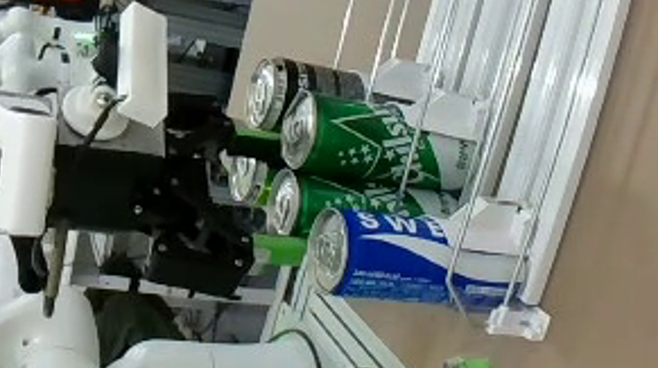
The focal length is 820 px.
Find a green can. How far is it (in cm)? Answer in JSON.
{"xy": [344, 141], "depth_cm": 53.0}
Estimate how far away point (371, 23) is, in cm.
77.5
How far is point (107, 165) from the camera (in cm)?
46.9
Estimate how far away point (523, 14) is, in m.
0.54
